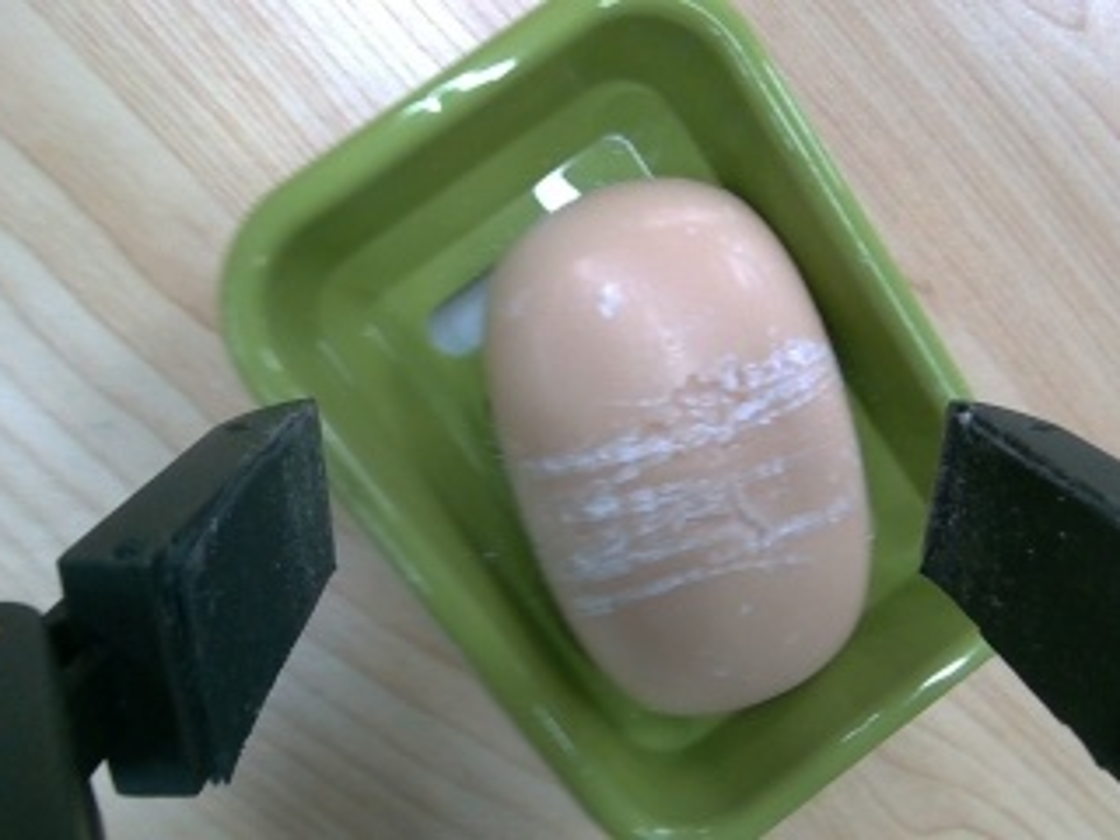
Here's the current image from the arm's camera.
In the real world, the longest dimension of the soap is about 9 centimeters.
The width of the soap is 6 centimeters.
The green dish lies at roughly 13 centimeters from the camera.
